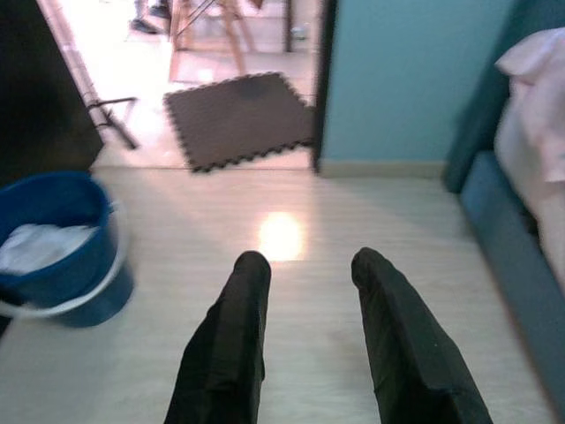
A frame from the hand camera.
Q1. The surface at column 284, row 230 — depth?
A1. ~1023 millimetres

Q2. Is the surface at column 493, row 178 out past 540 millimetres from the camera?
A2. yes

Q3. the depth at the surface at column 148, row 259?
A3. ~963 millimetres

